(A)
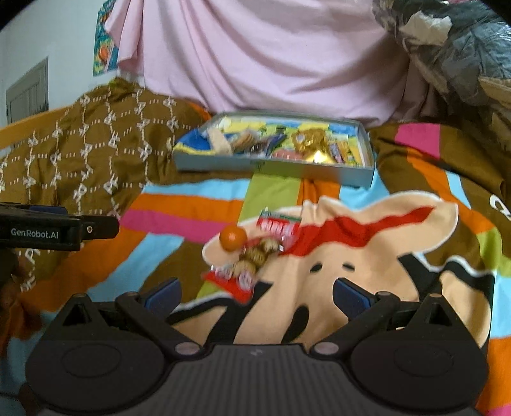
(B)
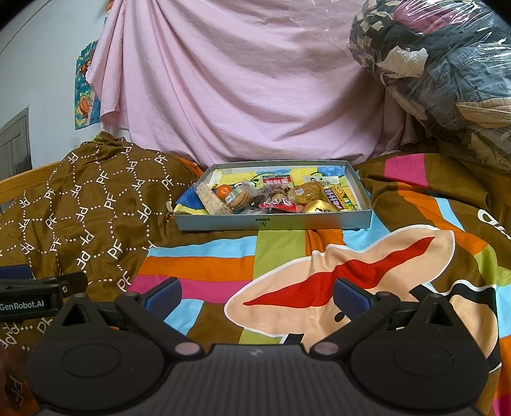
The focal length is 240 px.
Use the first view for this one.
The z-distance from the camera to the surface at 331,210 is 30 cm.
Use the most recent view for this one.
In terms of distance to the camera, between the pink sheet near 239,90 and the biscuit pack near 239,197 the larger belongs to the pink sheet.
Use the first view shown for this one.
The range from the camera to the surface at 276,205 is 34 cm.
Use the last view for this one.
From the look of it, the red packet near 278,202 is 40 cm from the camera.
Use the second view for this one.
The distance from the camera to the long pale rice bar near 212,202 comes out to 42 cm.
